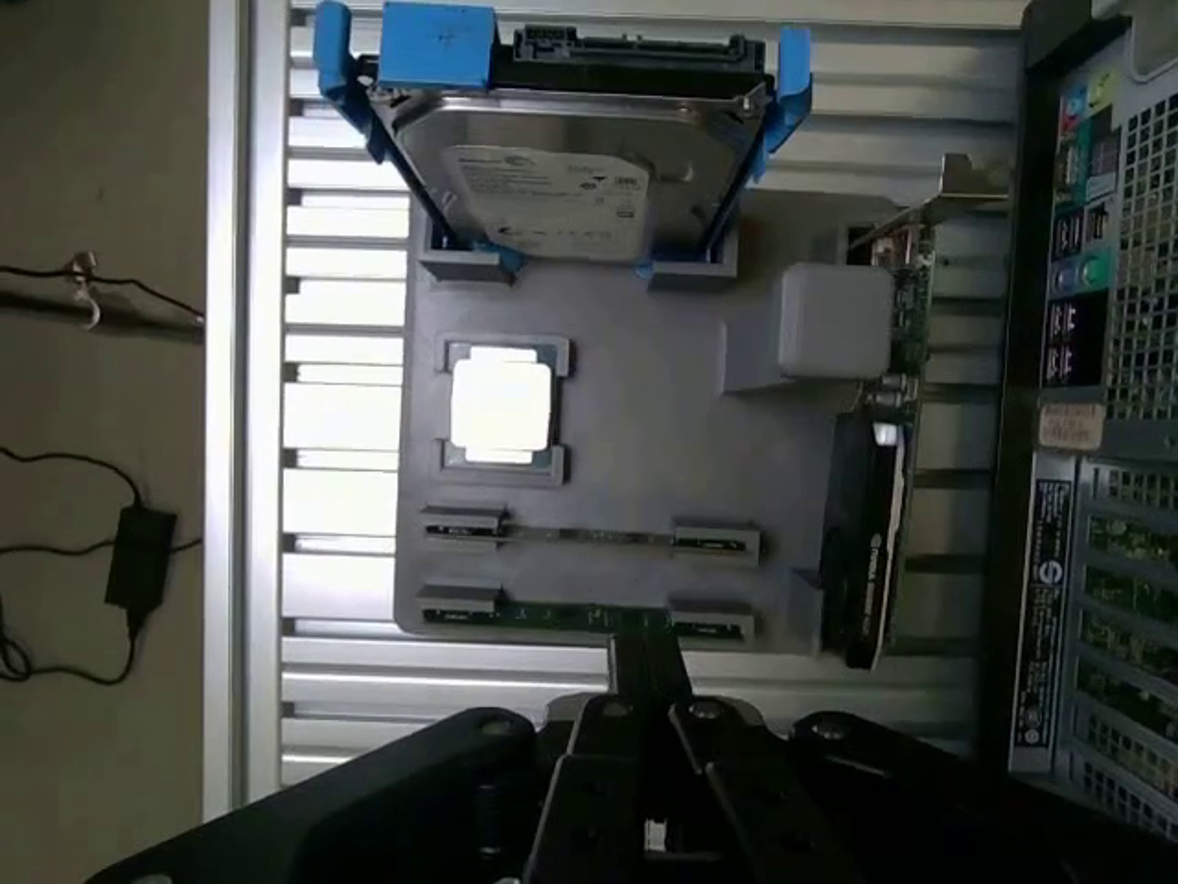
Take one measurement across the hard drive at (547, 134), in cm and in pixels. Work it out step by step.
True size ≈ 11.2 cm
Endpoints: (352, 121), (776, 150)
Size in pixels = sqrt((776 - 352)^2 + (150 - 121)^2) = 425 px
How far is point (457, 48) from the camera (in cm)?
16.8
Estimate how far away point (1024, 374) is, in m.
0.308
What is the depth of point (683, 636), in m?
0.313
